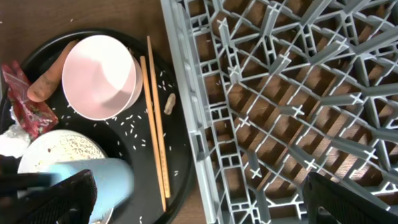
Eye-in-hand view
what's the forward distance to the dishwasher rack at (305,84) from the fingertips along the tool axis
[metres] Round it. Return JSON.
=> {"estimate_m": 0.20}
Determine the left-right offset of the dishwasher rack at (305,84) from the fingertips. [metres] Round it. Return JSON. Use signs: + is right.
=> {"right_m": 0.14}
